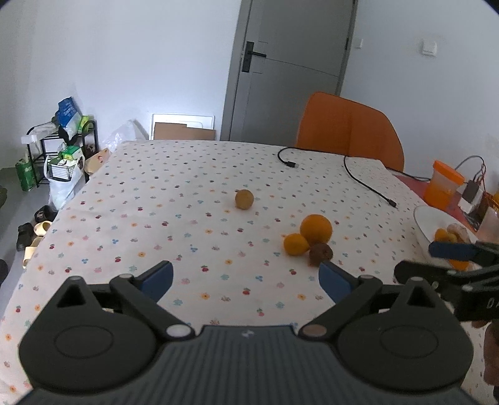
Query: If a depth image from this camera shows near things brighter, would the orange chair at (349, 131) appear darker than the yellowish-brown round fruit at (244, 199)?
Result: Yes
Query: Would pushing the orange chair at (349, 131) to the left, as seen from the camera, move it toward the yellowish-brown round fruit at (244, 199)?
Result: Yes
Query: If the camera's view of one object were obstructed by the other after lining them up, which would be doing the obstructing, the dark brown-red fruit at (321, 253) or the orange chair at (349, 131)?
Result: The dark brown-red fruit
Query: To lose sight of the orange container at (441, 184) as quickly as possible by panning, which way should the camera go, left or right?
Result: Left
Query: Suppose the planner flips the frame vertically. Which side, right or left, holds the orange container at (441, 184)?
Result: Right
